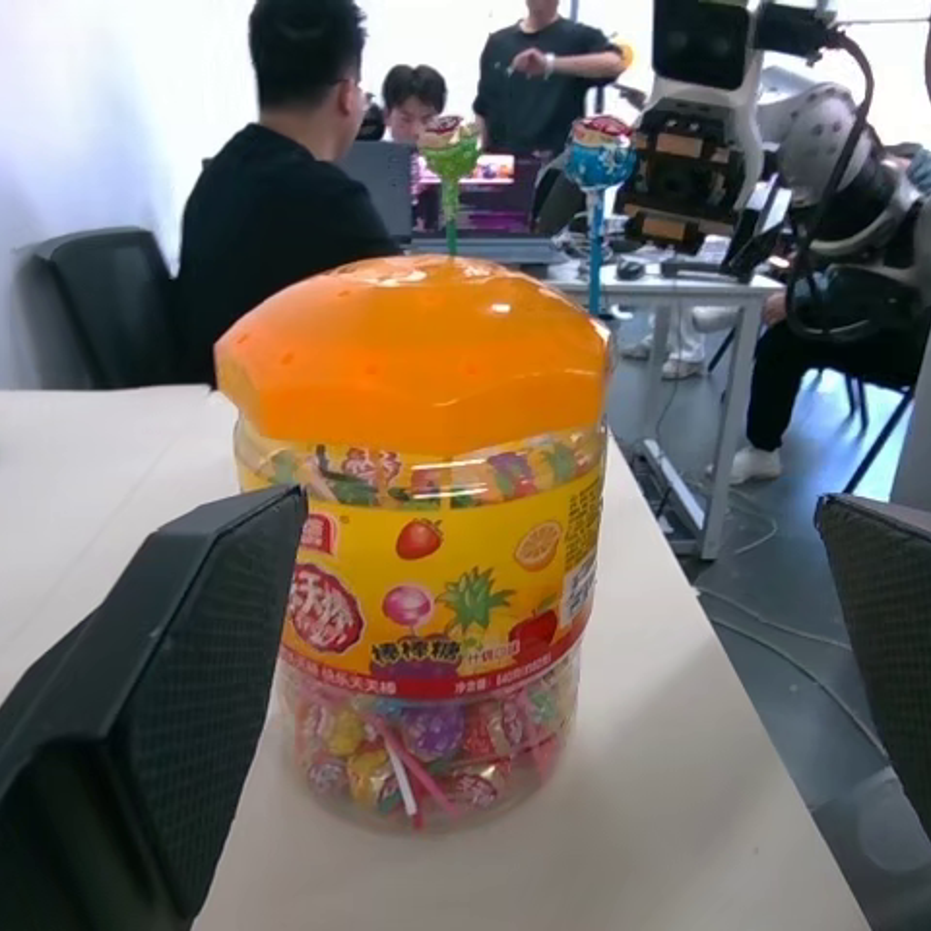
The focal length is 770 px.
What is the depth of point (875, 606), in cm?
8.8
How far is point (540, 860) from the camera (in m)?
0.292
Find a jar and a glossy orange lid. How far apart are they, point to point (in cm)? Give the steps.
Jar: at (423, 388), depth ≈ 22.1 cm
Glossy orange lid: at (410, 353), depth ≈ 22.4 cm
Offset in the image plane ≈ 1.1 cm
Depth offset = 22.4 - 22.1 = 0.3 cm
Total distance = √(offset in the image plane² + depth offset²) = √(1.1² + 0.3²) = 1.1 cm
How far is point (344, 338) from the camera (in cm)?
23.1
